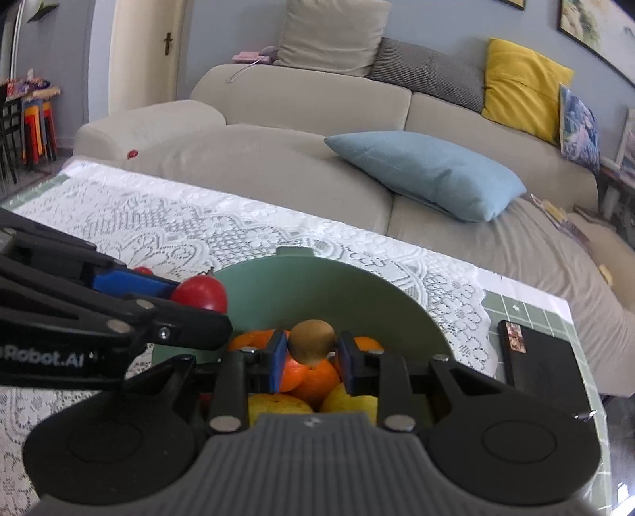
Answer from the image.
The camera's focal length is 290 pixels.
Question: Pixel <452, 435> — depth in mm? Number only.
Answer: 49

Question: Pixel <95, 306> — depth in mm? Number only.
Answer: 70

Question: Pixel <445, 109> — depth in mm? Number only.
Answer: 973

